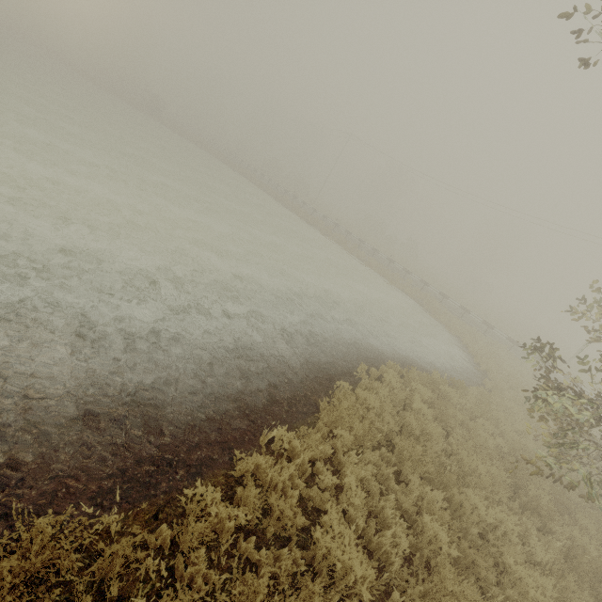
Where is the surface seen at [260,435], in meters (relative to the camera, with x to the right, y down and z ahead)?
(-0.74, 2.43, 5.45)

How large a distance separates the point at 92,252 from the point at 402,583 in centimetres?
978

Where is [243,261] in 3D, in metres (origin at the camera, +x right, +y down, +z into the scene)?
(-2.55, -1.72, 13.27)

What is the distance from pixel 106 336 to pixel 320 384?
4.89 m

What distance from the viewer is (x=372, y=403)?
22.7 ft

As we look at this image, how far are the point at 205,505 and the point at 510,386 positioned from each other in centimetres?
1573

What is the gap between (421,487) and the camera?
5629 mm

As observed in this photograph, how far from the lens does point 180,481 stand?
4.14 metres

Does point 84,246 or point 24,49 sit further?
point 24,49

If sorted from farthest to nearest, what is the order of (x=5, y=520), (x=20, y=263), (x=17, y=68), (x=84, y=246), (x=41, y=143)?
(x=17, y=68) → (x=41, y=143) → (x=84, y=246) → (x=20, y=263) → (x=5, y=520)

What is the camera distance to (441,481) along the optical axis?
6172 millimetres

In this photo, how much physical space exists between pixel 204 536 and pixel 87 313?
4854 millimetres

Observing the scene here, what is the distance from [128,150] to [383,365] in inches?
941

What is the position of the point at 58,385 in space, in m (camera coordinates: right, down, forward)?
(-3.66, 1.27, 4.54)

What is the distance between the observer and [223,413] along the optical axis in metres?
5.50

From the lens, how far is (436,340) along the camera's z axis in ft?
56.2

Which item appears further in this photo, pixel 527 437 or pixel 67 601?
pixel 527 437

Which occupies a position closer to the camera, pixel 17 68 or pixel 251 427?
pixel 251 427

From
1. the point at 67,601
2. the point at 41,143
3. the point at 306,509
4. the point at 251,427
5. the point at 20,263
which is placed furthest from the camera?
the point at 41,143

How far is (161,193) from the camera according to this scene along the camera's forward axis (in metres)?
16.9

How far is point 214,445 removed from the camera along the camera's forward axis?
4.86 meters
